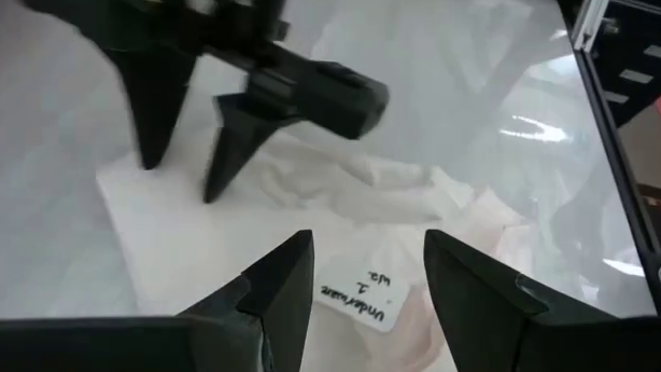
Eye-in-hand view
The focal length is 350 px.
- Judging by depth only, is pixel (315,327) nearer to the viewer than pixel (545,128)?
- yes
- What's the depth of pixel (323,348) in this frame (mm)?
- approximately 199 millimetres
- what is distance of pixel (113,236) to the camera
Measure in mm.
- approximately 215 millimetres
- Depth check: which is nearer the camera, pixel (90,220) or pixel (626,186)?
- pixel (90,220)
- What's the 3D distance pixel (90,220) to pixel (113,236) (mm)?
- approximately 19 millimetres
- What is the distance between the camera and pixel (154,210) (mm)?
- approximately 229 millimetres
